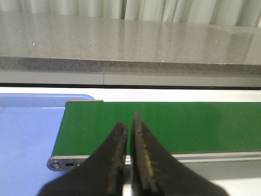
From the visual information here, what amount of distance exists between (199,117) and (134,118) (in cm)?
31.4

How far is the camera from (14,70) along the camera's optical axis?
561mm

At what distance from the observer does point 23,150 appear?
38.4 centimetres

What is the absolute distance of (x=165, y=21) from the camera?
3.725ft

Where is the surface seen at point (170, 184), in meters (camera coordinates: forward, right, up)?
(0.059, 0.012, -0.028)

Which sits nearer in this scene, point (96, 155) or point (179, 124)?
point (96, 155)

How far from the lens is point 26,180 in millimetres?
332

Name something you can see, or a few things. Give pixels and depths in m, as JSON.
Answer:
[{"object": "blue tray", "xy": [24, 134], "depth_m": 0.420}]

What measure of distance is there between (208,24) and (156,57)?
0.699 meters

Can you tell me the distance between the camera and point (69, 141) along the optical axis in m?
0.330

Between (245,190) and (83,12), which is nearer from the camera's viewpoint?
(245,190)

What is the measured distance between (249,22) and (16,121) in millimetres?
1304

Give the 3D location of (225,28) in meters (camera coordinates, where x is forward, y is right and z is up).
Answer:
(1.119, 0.524, 0.335)

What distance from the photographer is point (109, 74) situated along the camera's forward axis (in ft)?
1.972

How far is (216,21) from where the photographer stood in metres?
1.208

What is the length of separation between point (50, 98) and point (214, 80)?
501 millimetres

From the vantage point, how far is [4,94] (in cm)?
49.1

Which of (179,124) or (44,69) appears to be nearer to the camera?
(179,124)
